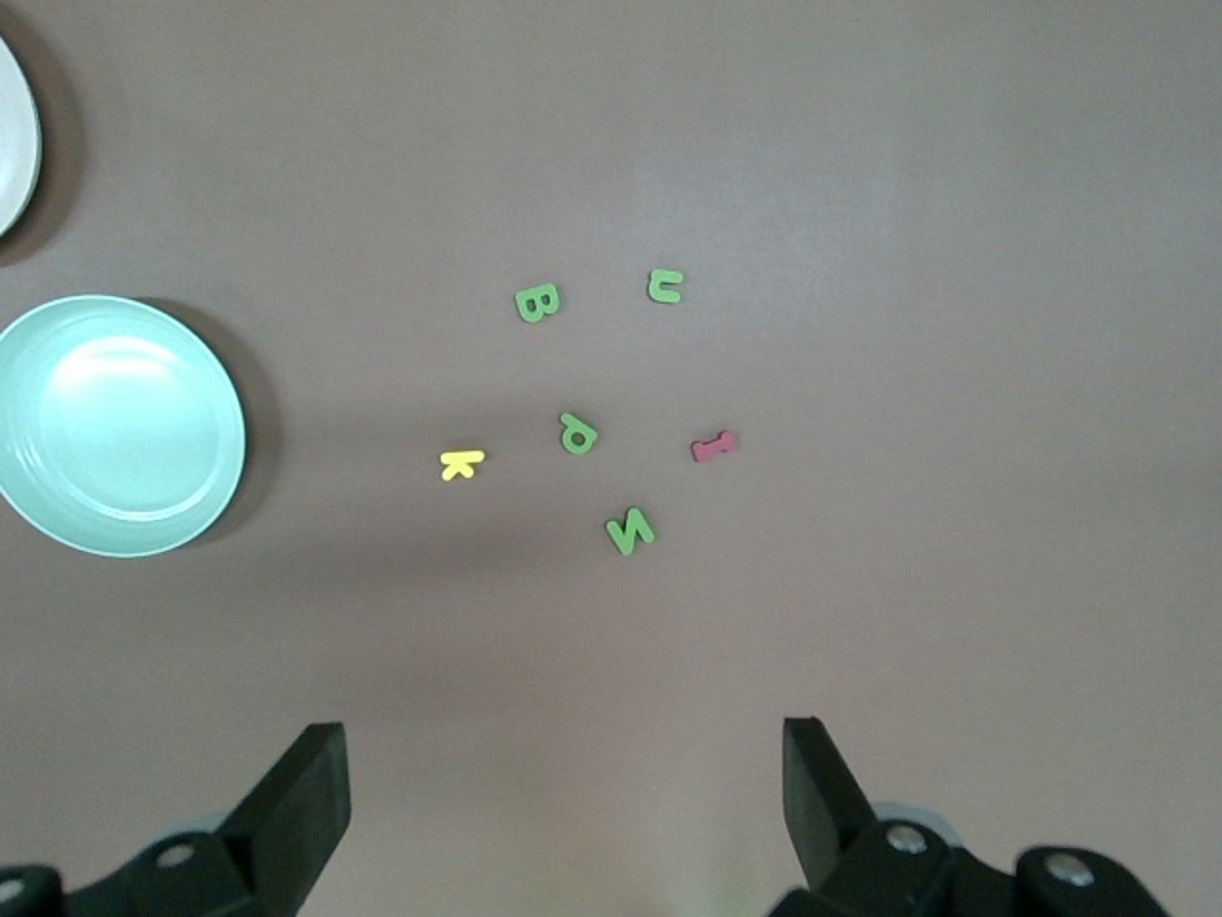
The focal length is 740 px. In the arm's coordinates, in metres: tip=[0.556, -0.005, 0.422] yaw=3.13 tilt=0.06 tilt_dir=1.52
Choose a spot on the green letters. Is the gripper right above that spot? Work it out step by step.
Green letters: pixel (577, 434)
Spot straight below the gripper: (597, 442)
Gap right in the picture ≈ -0.015 m
Gap up in the picture ≈ 0.007 m
Picture right, in the arm's axes = (cos(yaw), sin(yaw)) = (cos(3.13), sin(3.13)) = (-1.000, 0.012)
Picture up, in the arm's axes = (-sin(yaw), cos(yaw)) = (-0.012, -1.000)
Move = gap right · picture right + gap up · picture up = -0.015 · (-1.000, 0.012) + 0.007 · (-0.012, -1.000) = (0.015, -0.007) m
New position = tip + move = (0.556, -0.005) + (0.015, -0.007) = (0.571, -0.012) m
Distance to move = √(0.015² + (-0.007)²) = 0.017 m
Lined up (within 0.02 m)? 0.017 < 0.02, so yes
